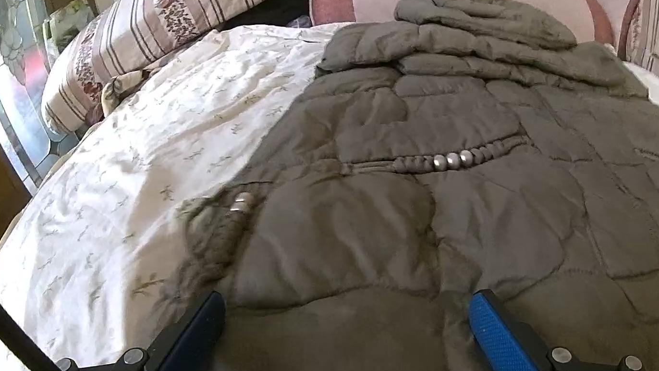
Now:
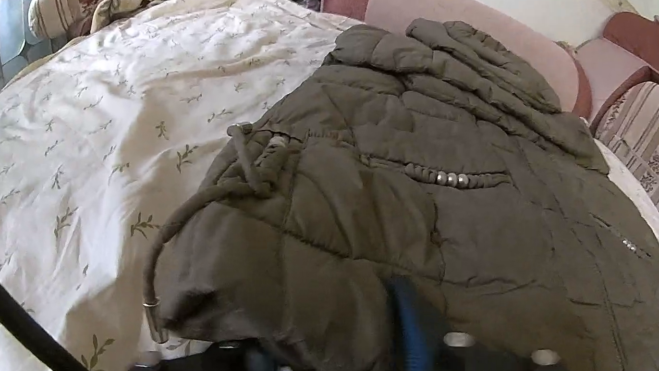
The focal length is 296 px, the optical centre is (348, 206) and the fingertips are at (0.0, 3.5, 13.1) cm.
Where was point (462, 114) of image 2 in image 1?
[464, 81]
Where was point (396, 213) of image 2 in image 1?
[365, 225]
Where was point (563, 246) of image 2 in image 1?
[602, 205]
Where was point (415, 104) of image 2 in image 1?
[408, 88]
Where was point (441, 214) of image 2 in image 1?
[439, 207]
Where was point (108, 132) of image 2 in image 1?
[125, 207]
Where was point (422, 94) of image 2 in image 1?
[417, 75]
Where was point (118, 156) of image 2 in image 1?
[126, 230]
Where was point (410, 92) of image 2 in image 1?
[405, 77]
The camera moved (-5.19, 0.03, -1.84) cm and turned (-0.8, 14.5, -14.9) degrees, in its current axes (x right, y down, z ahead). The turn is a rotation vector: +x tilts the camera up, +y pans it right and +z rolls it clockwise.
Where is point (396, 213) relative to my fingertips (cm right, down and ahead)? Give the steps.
Same point in image 1: (365, 225)
Lens distortion: small
Without the rotation = (365, 225) rotated by (0.8, -14.5, 14.9) degrees = (285, 215)
Parallax in x = 285 - 396 = -111 px
Pixels from centre = 285 - 348 = -63 px
Depth = (focal length · move right - pixels from centre · move ahead) / parallax = (296 · (-5.19) - (-63) · (-1.84)) / (-111) = (-1536.24 - 115.92) / (-111) = -1652.16 / (-111) = 14.9 cm
Right of the camera = (x - centre x) · depth / focal length = (396 - 348) · 14.9 / 296 = 2.4 cm
Down from the camera = (y - centre y) · depth / focal length = (213 - 206) · 14.9 / 296 = 0.4 cm
From the fingertips = (right, down, depth) - fingertips = (2.4, 0.4, 14.9) - (0.0, 3.5, 13.1) = (2.4, -3.1, 1.8) cm
Would closing now pinch that exact spot? no
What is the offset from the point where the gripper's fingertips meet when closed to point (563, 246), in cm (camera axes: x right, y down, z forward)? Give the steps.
Same point in image 1: (602, 205)
Lens distortion: large, but it mostly cancels out here
Without the rotation = (602, 205) rotated by (0.8, -14.5, 14.9) degrees = (488, 248)
Parallax in x = 488 - 563 = -75 px
Pixels from centre = 488 - 348 = 140 px
Depth = (focal length · move right - pixels from centre · move ahead) / parallax = (296 · (-5.19) - 140 · (-1.84)) / (-75) = (-1536.24 - (-257.6)) / (-75) = -1278.64 / (-75) = 17.0 cm
Right of the camera ≈ 15.5 cm
Down from the camera ≈ 2.9 cm
From the fingertips = (right, down, depth) - fingertips = (15.5, 2.9, 17.0) - (0.0, 3.5, 13.1) = (15.5, -0.6, 3.9) cm
Would closing now pinch that exact spot? no
